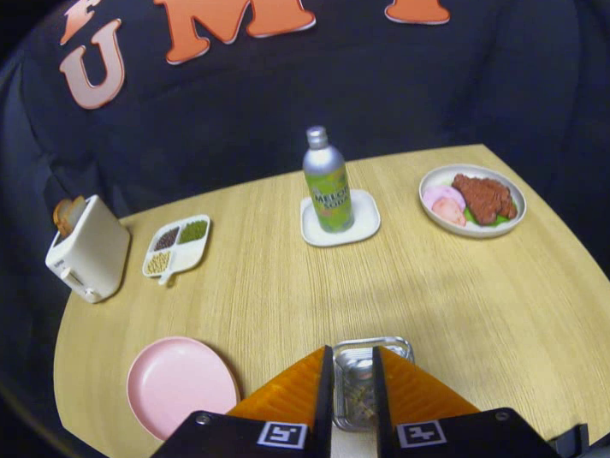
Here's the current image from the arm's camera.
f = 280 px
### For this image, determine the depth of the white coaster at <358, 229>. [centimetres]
45.4 cm.

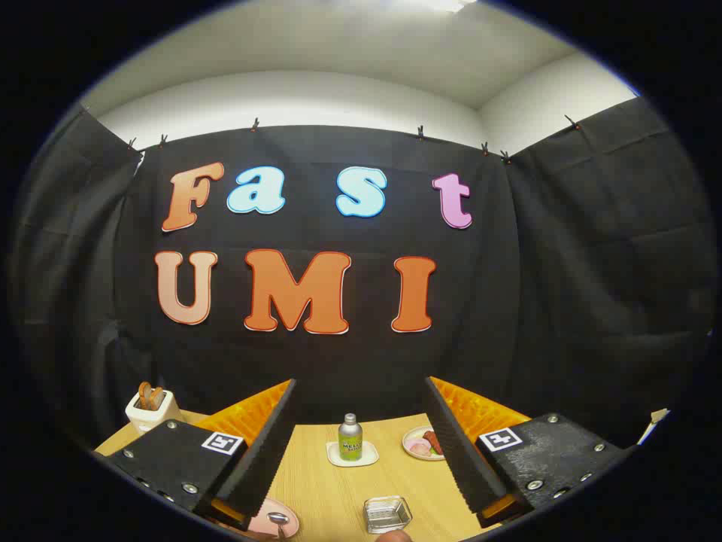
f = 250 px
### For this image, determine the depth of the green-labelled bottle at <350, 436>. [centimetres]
45.8 cm.

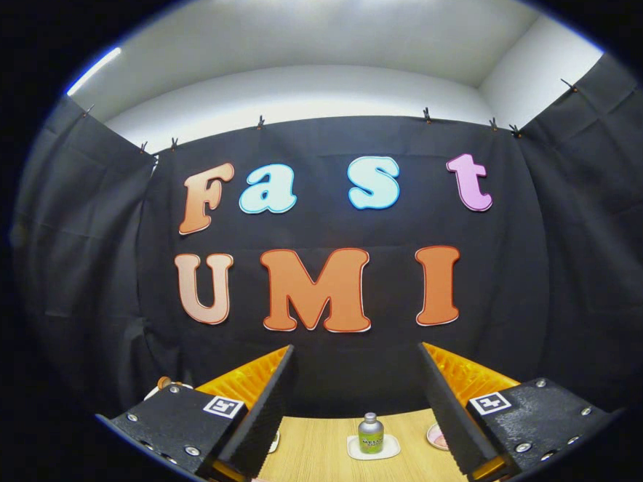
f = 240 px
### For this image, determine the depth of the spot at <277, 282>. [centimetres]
78.8 cm.

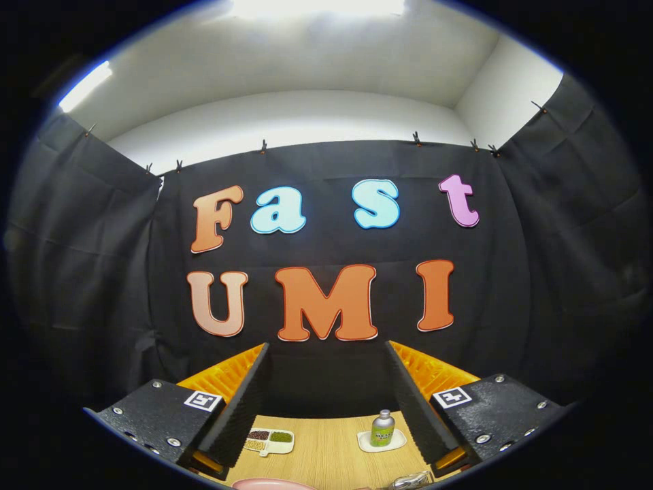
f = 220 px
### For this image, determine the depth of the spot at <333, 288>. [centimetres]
78.2 cm.

